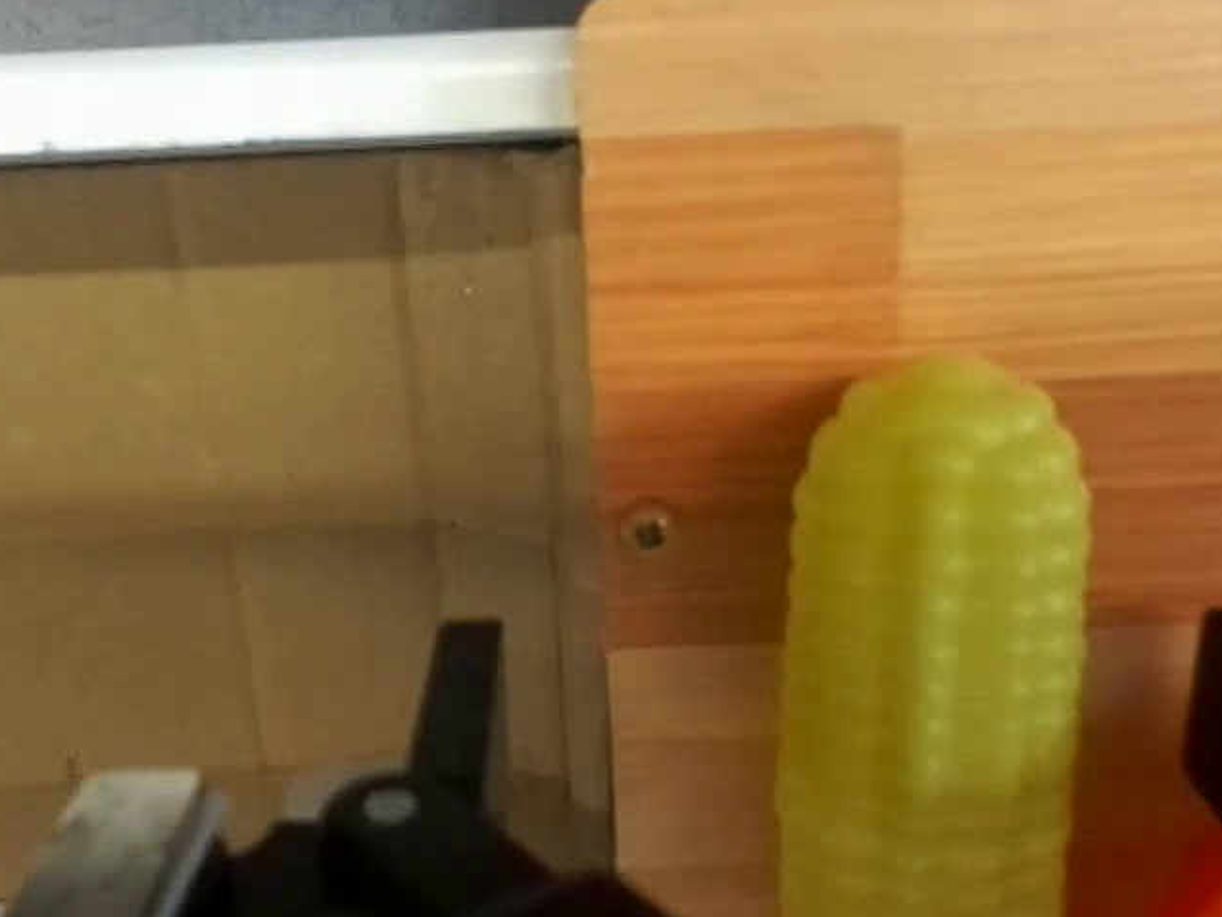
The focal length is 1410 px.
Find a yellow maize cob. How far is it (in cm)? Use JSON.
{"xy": [940, 656], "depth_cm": 14.9}
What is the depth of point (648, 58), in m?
0.160
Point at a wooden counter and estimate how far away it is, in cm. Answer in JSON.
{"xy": [1217, 214], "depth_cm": 16.1}
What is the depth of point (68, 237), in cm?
25.6
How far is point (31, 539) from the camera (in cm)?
27.4
